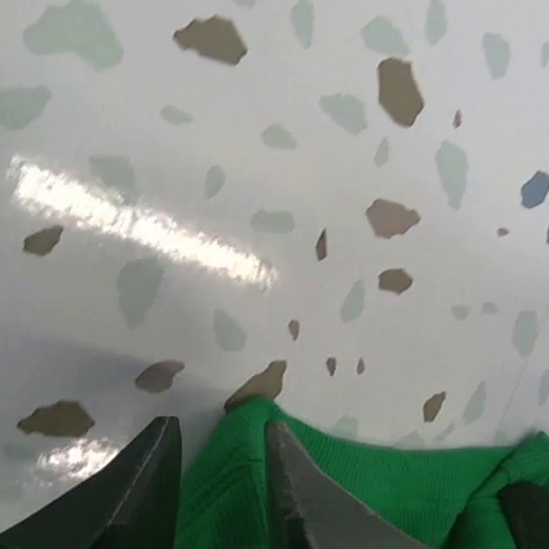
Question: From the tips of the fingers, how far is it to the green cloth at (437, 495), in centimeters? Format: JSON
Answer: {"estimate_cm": 11.4}

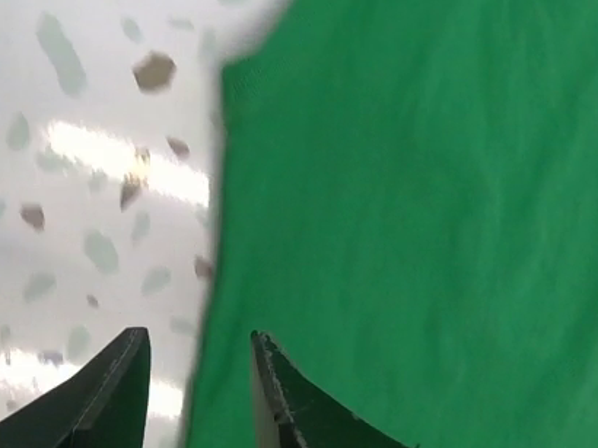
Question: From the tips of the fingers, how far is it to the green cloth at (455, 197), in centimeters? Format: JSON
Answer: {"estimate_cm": 21.5}

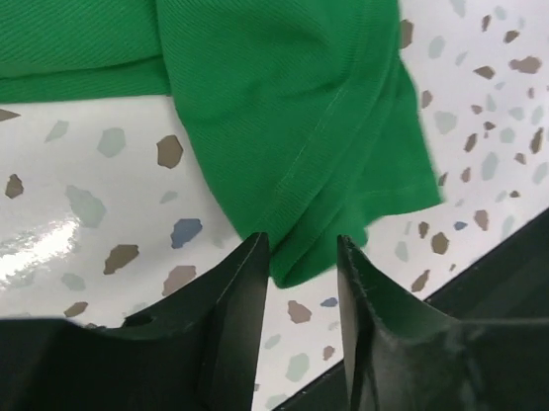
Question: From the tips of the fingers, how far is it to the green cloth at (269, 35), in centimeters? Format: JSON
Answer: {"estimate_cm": 8.2}

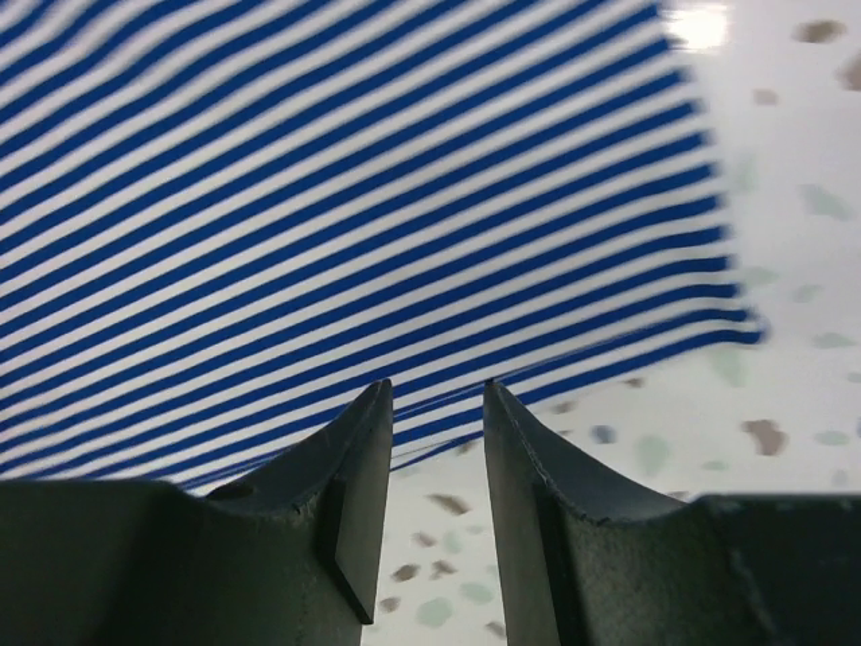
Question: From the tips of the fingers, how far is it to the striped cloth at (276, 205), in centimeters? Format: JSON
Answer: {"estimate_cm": 10.1}

